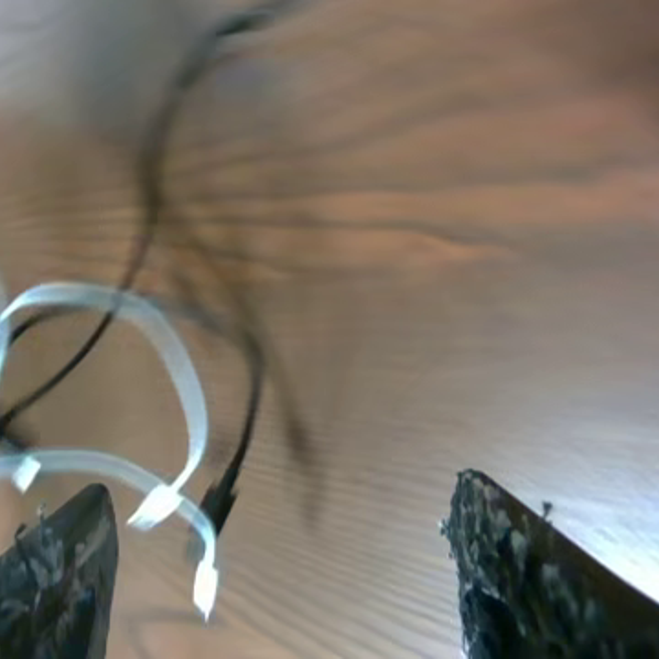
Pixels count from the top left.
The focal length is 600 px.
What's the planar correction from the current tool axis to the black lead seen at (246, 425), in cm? 1.2 cm to the left, 9.7 cm down.
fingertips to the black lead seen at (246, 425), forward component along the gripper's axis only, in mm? Around 177 mm.
